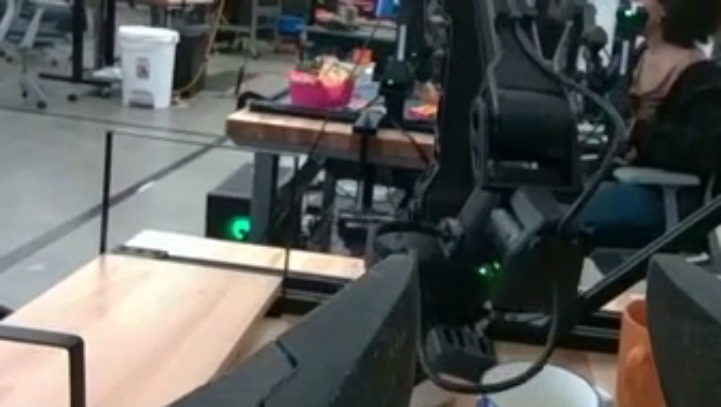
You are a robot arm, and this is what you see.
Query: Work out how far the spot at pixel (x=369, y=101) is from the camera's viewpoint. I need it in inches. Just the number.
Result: 80.9
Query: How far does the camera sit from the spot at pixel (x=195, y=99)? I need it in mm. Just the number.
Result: 5865
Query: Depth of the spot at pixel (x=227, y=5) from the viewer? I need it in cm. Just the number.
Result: 563.1
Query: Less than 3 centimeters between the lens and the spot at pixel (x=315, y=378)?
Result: no
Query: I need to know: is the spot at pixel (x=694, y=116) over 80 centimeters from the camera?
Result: yes
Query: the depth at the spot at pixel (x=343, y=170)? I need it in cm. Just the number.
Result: 192.7
